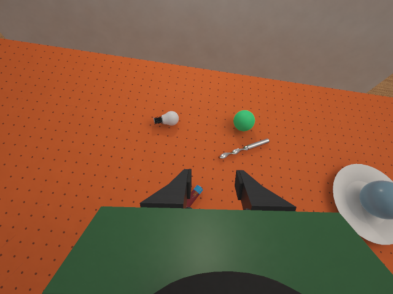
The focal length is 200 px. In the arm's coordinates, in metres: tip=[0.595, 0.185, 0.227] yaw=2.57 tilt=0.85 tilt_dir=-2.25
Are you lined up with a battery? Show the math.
Battery: at (194, 195)
Going straight down, the gripper lands at: (192, 207)
Offset right in the image ≈ 0.002 m
Offset up in the image ≈ 0.018 m
Image right, in the arm's axes = (cos(yaw), sin(yaw)) = (cos(2.57), sin(2.57)) = (-0.841, 0.541)
Image up, in the arm's axes = (-sin(yaw), cos(yaw)) = (-0.541, -0.841)
Move = offset right × image right + offset up × image up = 0.002 × (-0.841, 0.541) + 0.018 × (-0.541, -0.841) = (-0.011, -0.014) m
Goal = tip + move = (0.595, 0.185) + (-0.011, -0.014) = (0.584, 0.171) m
Length of the move = √((-0.011)² + (-0.014)²) = 0.018 m
Lined up (within 0.02 m)? 0.018 < 0.02, so yes
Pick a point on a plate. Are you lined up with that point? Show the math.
Plate: at (353, 205)
Going straight down, the gripper lands at: (192, 207)
Offset right in the image ≈ 0.302 m
Offset up in the image ≈ 0.015 m
Image right, in the arm's axes = (cos(yaw), sin(yaw)) = (cos(2.57), sin(2.57)) = (-0.841, 0.541)
Image up, in the arm's axes = (-sin(yaw), cos(yaw)) = (-0.541, -0.841)
Move = offset right × image right + offset up × image up = 0.302 × (-0.841, 0.541) + 0.015 × (-0.541, -0.841) = (-0.262, 0.151) m
Goal = tip + move = (0.595, 0.185) + (-0.262, 0.151) = (0.333, 0.336) m
Length of the move = √((-0.262)² + 0.151²) = 0.302 m
Lined up (within 0.02 m)? 0.302 ≥ 0.02, so no
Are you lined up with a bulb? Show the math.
Bulb: at (167, 119)
Going straight down, the gripper lands at: (192, 207)
Offset right in the image ≈ -0.057 m
Offset up in the image ≈ 0.161 m
Image right, in the arm's axes = (cos(yaw), sin(yaw)) = (cos(2.57), sin(2.57)) = (-0.841, 0.541)
Image up, in the arm's axes = (-sin(yaw), cos(yaw)) = (-0.541, -0.841)
Move = offset right × image right + offset up × image up = -0.057 × (-0.841, 0.541) + 0.161 × (-0.541, -0.841) = (-0.039, -0.166) m
Goal = tip + move = (0.595, 0.185) + (-0.039, -0.166) = (0.556, 0.019) m
Length of the move = √((-0.039)² + (-0.166)²) = 0.171 m
Lined up (within 0.02 m)? 0.171 ≥ 0.02, so no
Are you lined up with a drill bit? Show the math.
Drill bit: at (245, 148)
Going straight down, the gripper lands at: (192, 207)
Offset right in the image ≈ 0.100 m
Offset up in the image ≈ 0.117 m
Image right, in the arm's axes = (cos(yaw), sin(yaw)) = (cos(2.57), sin(2.57)) = (-0.841, 0.541)
Image up, in the arm's axes = (-sin(yaw), cos(yaw)) = (-0.541, -0.841)
Move = offset right × image right + offset up × image up = 0.100 × (-0.841, 0.541) + 0.117 × (-0.541, -0.841) = (-0.147, -0.044) m
Goal = tip + move = (0.595, 0.185) + (-0.147, -0.044) = (0.448, 0.141) m
Length of the move = √((-0.147)² + (-0.044)²) = 0.153 m
Lined up (within 0.02 m)? 0.153 ≥ 0.02, so no
